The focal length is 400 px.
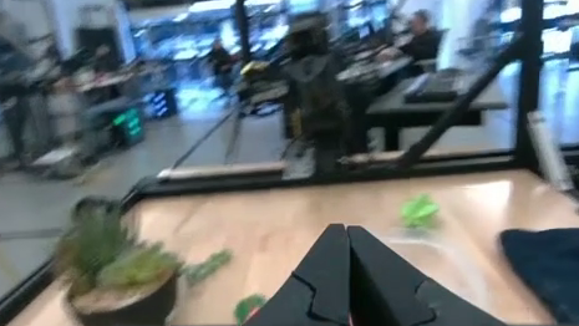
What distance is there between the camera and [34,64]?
13.255 ft

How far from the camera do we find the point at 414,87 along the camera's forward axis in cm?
111.8

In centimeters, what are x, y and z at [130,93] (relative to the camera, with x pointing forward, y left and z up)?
(485.9, 185.8, 80.6)

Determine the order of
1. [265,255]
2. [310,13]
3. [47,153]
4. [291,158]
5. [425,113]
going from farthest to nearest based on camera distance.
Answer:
1. [47,153]
2. [425,113]
3. [291,158]
4. [310,13]
5. [265,255]

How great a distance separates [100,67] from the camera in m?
4.642

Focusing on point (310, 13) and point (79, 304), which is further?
point (310, 13)

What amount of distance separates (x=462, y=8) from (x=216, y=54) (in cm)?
285.0

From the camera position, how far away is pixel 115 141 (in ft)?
15.720

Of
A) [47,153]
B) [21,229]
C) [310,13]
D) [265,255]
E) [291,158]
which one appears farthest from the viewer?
[47,153]

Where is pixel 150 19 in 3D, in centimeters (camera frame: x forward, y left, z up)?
(477.0, 159.2, 164.8)

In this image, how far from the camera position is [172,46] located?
4.867 meters

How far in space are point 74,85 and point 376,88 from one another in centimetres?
419.5

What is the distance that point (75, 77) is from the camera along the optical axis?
14.672ft

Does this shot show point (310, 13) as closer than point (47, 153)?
Yes

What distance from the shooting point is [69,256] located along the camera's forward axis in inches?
15.18

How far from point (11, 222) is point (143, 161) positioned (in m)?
1.424

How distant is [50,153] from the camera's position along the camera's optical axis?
4304 mm

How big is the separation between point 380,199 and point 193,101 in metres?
4.650

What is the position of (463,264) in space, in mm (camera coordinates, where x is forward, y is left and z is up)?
(441, -198, -115)

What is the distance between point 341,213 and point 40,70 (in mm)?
4368

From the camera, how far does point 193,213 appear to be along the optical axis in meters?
0.692

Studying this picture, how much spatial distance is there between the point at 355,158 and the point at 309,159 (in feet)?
0.309

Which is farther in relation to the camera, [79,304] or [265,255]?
[265,255]
